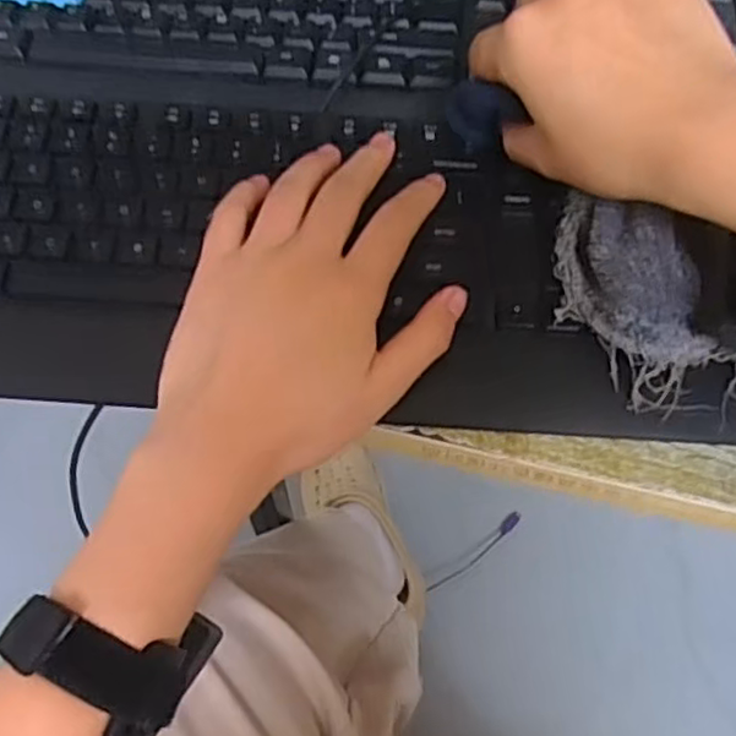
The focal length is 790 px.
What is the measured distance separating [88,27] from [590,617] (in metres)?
0.843

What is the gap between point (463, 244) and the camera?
1.132 ft

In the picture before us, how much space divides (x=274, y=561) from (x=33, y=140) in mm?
293

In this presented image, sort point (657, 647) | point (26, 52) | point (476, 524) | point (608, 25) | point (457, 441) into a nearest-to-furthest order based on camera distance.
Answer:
point (608, 25), point (457, 441), point (26, 52), point (657, 647), point (476, 524)

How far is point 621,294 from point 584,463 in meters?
0.067

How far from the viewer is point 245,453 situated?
276 mm

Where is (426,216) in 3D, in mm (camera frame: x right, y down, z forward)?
(25, -62, 337)

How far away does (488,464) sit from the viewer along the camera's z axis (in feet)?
1.045

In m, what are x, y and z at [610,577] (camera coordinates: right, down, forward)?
(0.316, 0.273, 0.993)

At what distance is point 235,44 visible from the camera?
0.420 metres

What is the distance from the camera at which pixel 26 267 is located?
340 mm

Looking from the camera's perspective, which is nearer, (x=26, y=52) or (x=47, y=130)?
(x=47, y=130)

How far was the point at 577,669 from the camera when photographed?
0.952 m

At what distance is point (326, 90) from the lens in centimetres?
40.0

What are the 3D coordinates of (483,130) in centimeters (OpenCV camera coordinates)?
(5.3, -10.6, 37.3)

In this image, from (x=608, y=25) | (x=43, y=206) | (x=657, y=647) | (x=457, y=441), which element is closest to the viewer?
(x=608, y=25)

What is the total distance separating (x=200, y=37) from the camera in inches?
16.59

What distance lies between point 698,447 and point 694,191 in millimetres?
110

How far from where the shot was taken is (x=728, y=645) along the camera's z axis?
0.987 metres

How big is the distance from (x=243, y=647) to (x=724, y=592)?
80.7cm

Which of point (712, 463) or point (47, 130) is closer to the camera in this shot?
point (712, 463)

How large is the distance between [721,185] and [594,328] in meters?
0.083

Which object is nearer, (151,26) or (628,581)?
(151,26)
